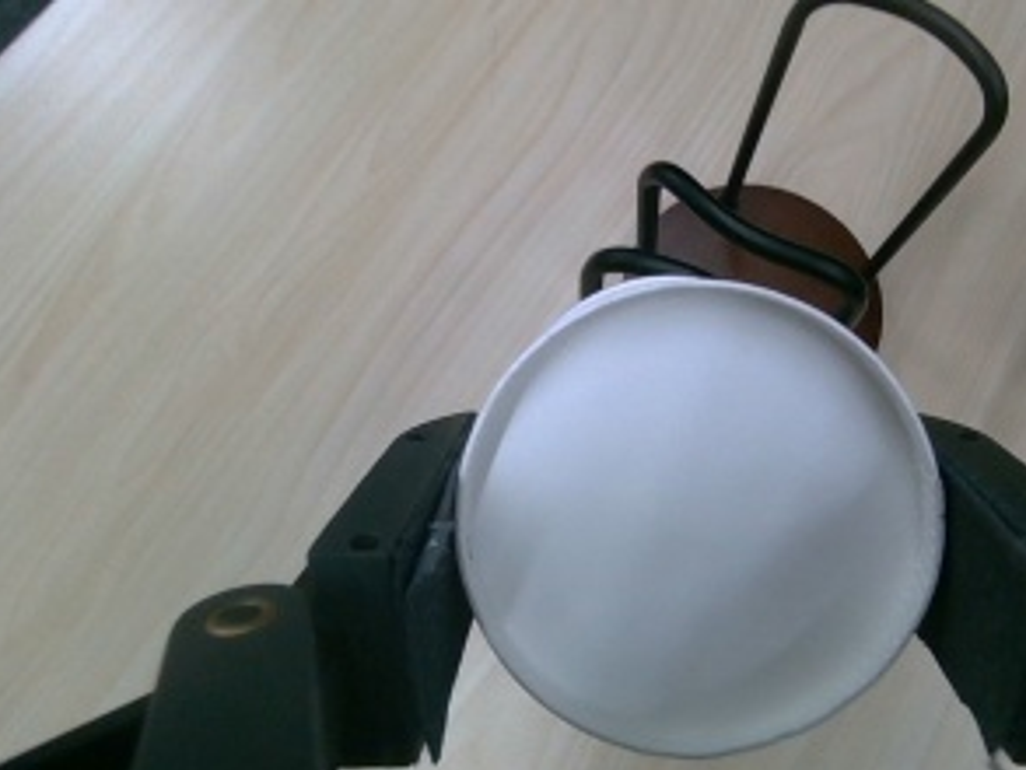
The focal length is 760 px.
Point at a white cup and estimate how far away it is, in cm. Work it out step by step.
Position in the image: (702, 491)
Endpoints: (460, 516), (940, 516)
Size in the image = 940 - 460 = 480 px
True size ≈ 5.3 cm
Distance from the camera = focal length · true size / size in the image = 760 · 5.3 / 480 = 8.4 cm
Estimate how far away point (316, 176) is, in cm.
33.0
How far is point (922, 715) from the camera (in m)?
0.281
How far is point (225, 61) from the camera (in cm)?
34.3
